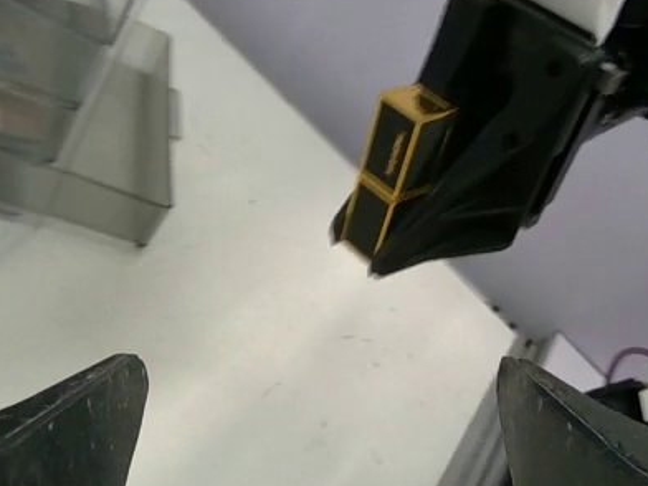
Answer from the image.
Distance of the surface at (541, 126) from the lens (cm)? 26.7
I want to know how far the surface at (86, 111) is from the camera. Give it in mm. 408
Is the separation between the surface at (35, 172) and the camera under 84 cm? yes
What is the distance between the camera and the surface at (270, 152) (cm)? 70.9
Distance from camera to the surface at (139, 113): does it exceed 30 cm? yes
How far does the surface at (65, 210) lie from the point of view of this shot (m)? 0.474
